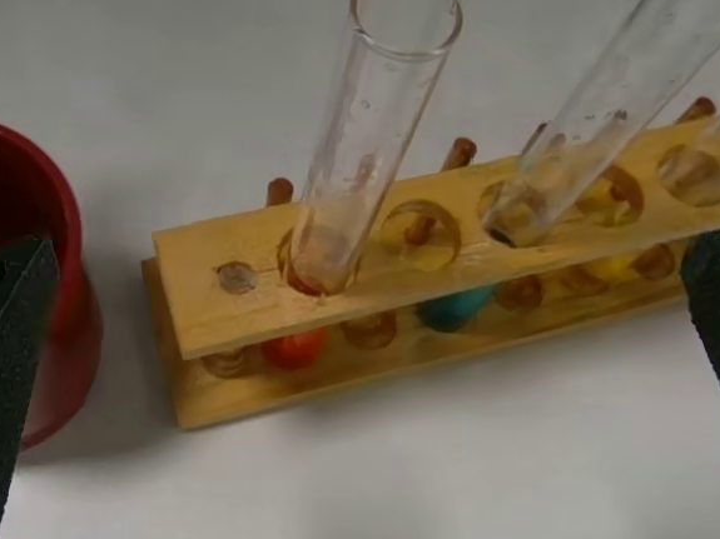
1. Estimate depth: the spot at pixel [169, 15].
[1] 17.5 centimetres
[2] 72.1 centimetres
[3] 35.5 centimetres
3
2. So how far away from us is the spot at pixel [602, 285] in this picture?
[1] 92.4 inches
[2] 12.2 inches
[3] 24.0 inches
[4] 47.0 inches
2
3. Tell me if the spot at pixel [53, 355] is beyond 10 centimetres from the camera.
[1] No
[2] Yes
2
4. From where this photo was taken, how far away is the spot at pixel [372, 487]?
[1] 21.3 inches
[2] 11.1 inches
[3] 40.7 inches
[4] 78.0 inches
2
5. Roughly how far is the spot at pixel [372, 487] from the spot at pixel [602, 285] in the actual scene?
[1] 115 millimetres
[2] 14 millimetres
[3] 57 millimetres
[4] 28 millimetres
1
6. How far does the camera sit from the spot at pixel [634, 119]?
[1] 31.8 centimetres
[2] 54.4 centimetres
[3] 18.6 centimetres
3
